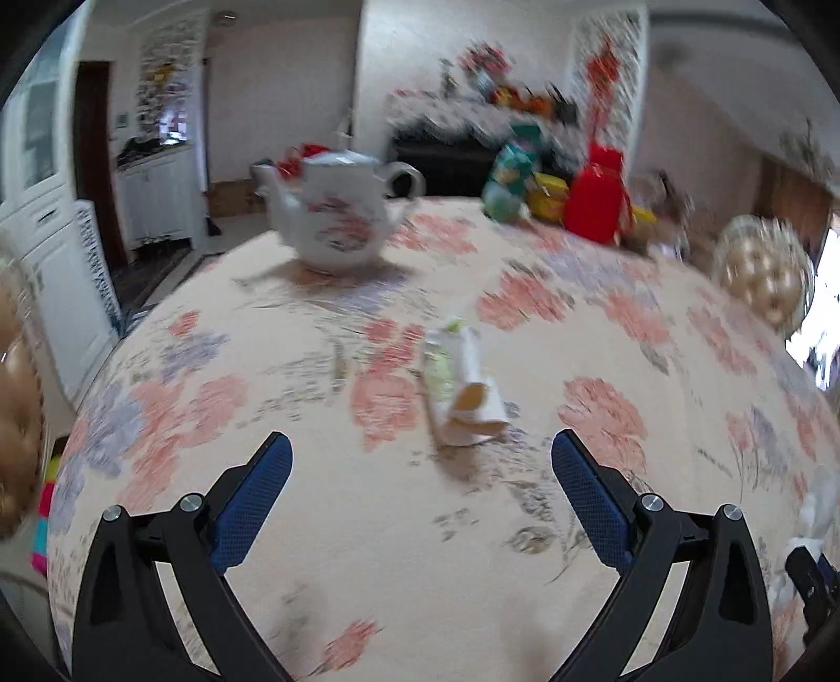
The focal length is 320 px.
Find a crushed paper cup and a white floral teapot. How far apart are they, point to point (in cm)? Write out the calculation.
Crushed paper cup: pixel (465, 401), depth ~ 18.0 cm
White floral teapot: pixel (336, 223), depth ~ 32.7 cm
Gap in the image plane ~ 20.3 cm
Depth gap = 32.7 - 18.0 = 14.7 cm
Distance = sqrt(gap in the image plane**2 + depth gap**2) = sqrt(20.3**2 + 14.7**2) = 25.1 cm
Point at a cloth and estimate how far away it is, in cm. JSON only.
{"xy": [400, 555], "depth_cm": 14.6}
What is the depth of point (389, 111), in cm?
177.3
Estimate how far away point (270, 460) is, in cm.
9.2
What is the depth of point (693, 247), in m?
2.562
